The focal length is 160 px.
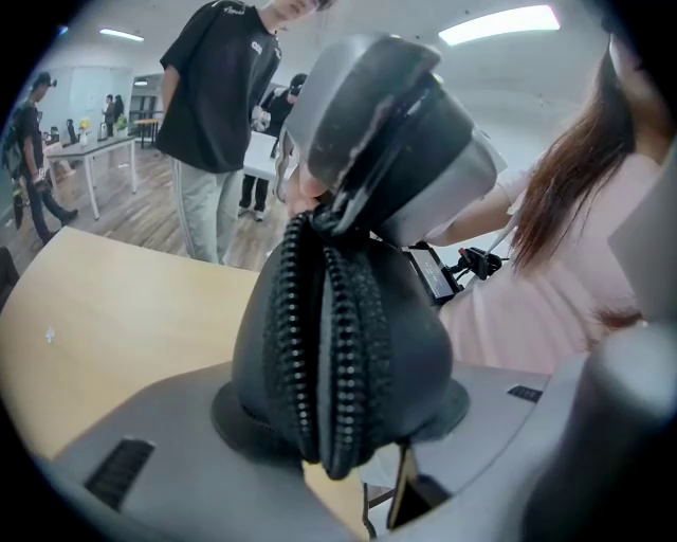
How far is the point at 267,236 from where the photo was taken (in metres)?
1.68

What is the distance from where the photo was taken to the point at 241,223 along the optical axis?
1606 mm

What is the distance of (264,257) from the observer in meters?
1.49

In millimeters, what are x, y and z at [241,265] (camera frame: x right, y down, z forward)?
(-908, -20, 1324)

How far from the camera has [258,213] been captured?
180.0cm

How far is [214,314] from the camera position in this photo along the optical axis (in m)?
0.27

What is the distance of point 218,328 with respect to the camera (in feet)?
0.86

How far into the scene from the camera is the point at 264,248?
1565 mm

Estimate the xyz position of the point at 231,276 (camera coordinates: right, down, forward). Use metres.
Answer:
(-0.272, 0.024, 0.349)

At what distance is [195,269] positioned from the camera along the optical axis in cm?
30.7

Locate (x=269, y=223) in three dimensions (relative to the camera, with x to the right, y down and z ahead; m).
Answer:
(-0.874, -0.531, 1.814)

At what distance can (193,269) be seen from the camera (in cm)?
30.4
